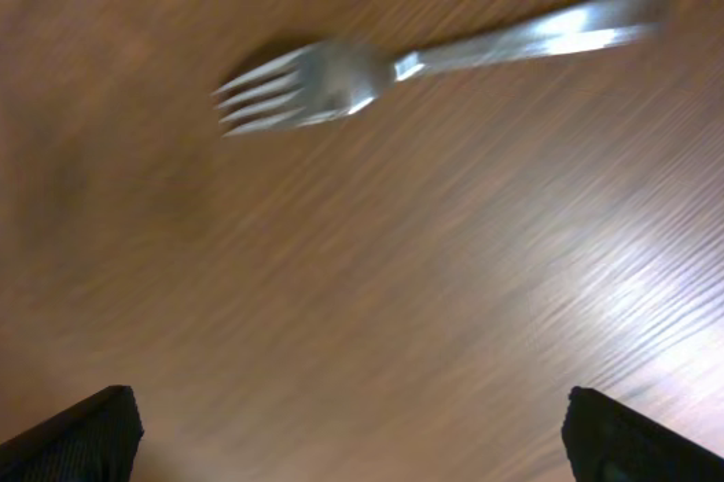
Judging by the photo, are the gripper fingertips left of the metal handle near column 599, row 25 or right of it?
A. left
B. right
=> A. left
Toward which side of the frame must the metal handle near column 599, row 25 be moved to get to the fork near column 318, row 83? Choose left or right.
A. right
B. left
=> B. left
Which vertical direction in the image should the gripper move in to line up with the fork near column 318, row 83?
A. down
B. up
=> B. up
